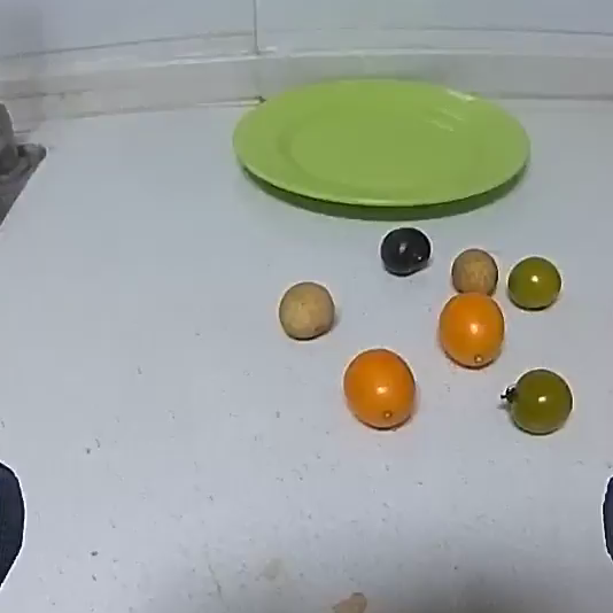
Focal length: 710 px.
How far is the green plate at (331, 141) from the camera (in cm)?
52.2
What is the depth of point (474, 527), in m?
0.26
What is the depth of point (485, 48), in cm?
60.6
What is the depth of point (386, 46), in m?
0.61
